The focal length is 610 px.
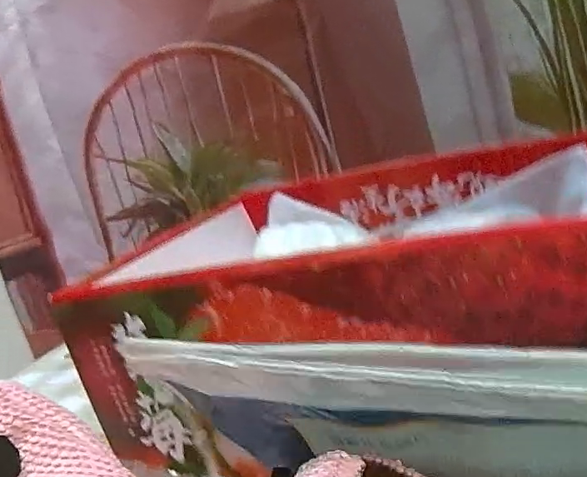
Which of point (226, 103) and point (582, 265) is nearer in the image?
point (582, 265)

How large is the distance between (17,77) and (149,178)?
319 mm

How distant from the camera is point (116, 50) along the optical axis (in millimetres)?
806

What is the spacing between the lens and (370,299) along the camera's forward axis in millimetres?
236

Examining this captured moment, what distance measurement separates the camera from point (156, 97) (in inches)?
31.44

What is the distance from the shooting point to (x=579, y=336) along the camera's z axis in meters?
0.192

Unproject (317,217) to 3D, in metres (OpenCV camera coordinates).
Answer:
(0.018, -0.016, 0.475)

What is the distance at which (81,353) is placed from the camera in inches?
13.68

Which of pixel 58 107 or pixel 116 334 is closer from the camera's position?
pixel 116 334

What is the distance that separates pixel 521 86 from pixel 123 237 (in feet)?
1.973

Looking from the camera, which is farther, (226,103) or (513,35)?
(226,103)

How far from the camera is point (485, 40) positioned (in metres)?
0.574

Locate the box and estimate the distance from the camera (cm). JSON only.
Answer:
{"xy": [512, 295], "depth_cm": 20.1}

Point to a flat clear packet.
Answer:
(512,386)

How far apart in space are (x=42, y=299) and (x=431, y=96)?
0.787 metres

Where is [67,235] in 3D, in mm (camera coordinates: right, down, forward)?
(-370, -13, 976)

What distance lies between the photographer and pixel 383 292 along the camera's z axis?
232mm

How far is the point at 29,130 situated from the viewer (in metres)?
0.945

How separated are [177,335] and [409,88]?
1.390 ft
